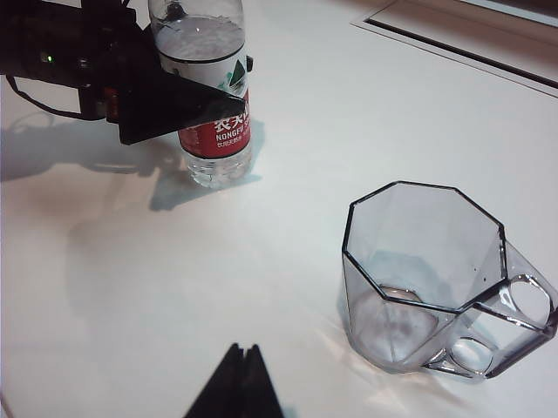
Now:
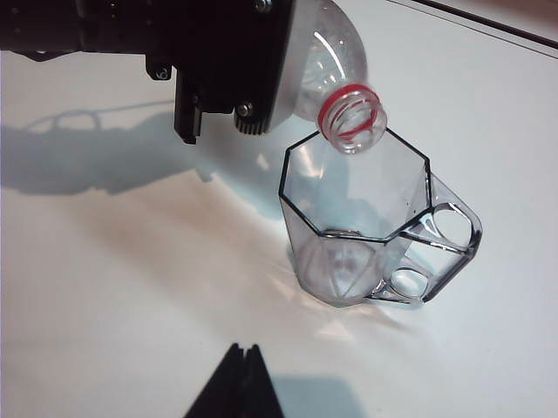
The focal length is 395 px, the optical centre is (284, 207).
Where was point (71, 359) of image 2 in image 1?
[113, 398]
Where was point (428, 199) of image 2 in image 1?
[503, 269]
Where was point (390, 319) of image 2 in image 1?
[447, 392]
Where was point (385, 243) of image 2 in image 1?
[457, 314]
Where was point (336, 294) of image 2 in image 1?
[391, 360]
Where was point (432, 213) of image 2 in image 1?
[507, 285]
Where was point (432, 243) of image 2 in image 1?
[507, 318]
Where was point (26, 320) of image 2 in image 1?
[74, 353]
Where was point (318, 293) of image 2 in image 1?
[370, 355]
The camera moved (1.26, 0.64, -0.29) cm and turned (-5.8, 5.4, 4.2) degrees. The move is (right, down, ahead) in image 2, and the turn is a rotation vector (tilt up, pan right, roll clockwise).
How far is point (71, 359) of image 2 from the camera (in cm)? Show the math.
Same point in image 1: (113, 398)
Lens distortion: small
Without the rotation = (113, 398) rotated by (5.8, -5.4, -4.2) degrees = (89, 371)
Disparity in x = 89 - 71 = 18 px
Pixels from centre = 89 - 284 = -195 px
Depth = (focal length × move right - pixels from centre × move ahead) / disparity = (395 × 1.26 - (-195) × (-0.29)) / 18 = (497.7 - 56.55) / 18 = 441.15 / 18 = 24.5 cm
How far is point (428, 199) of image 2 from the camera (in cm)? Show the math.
Same point in image 1: (503, 269)
Lens distortion: small
Without the rotation = (503, 269) rotated by (5.8, -5.4, -4.2) degrees = (457, 213)
Disparity in x = 457 - 428 = 29 px
Pixels from centre = 457 - 284 = 173 px
Depth = (focal length × move right - pixels from centre × move ahead) / disparity = (395 × 1.26 - 173 × (-0.29)) / 29 = (497.7 - (-50.17)) / 29 = 547.87 / 29 = 18.9 cm
